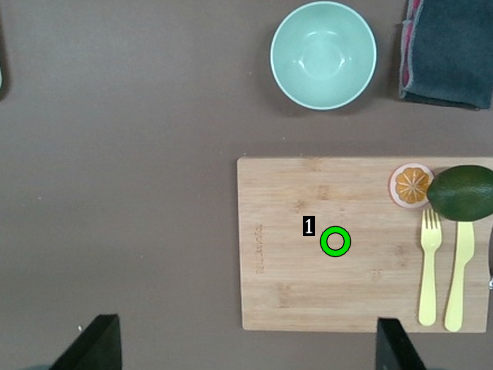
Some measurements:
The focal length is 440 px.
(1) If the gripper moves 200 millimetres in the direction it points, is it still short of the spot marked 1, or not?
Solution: yes
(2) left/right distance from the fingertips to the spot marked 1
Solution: 85 millimetres right
